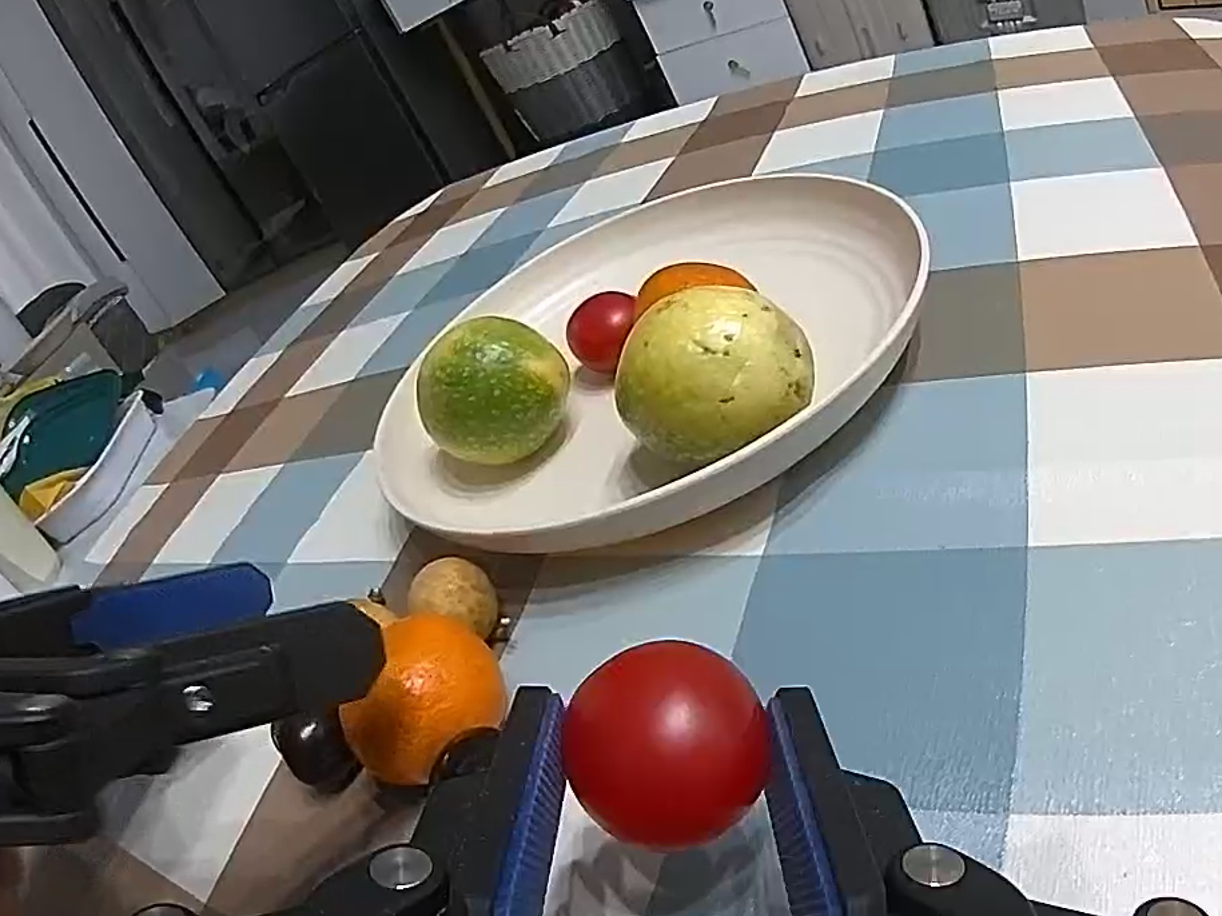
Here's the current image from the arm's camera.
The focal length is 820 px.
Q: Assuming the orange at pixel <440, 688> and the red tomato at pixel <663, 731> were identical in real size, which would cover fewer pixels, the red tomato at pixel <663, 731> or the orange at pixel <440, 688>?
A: the orange
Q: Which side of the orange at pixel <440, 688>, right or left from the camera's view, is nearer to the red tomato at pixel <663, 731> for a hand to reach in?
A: right
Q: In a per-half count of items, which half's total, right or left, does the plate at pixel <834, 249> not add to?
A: left
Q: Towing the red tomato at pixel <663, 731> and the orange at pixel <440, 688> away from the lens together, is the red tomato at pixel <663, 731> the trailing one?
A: yes
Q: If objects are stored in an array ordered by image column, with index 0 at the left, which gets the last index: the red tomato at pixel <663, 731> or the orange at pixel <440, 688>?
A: the red tomato
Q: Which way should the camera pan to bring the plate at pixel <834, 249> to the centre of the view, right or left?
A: right
